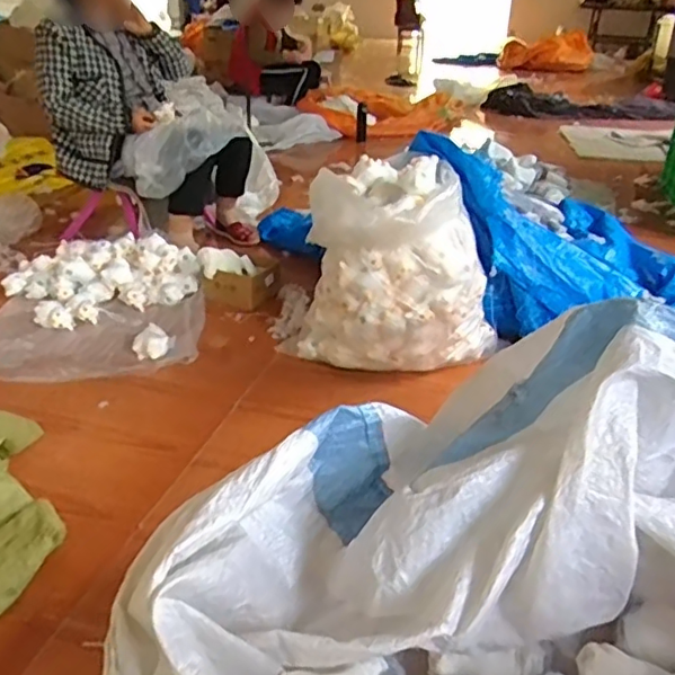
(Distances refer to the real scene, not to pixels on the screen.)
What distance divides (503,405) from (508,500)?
0.135m

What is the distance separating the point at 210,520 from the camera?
768 millimetres

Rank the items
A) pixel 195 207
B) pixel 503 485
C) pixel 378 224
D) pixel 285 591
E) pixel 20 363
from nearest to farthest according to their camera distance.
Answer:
pixel 503 485 < pixel 285 591 < pixel 378 224 < pixel 20 363 < pixel 195 207

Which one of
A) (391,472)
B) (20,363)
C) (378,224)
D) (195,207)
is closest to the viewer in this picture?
(391,472)

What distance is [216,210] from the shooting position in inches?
87.08

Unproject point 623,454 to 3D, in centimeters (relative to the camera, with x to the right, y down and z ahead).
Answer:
(32.5, 13.3, 71.4)

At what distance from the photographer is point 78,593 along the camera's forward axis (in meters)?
0.983

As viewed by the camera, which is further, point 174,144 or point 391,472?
point 174,144

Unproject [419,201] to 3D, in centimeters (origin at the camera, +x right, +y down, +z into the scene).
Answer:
(18.3, -30.3, 140.6)

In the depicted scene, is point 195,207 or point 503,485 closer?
point 503,485

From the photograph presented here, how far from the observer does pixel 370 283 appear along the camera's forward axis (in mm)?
1393

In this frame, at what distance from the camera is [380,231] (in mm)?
1344

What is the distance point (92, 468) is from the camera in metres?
1.222

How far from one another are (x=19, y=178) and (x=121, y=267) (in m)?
1.011

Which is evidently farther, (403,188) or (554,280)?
(554,280)

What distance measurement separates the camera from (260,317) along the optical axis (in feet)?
5.675

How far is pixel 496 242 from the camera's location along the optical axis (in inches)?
60.13

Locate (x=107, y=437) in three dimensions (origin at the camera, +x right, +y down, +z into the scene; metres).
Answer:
(-0.455, 0.199, 1.292)

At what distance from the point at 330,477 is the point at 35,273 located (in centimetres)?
126.3

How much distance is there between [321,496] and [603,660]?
0.437m

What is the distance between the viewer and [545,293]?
1.536m

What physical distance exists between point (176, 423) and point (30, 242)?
3.614 feet

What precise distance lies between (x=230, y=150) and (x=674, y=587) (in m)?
1.677
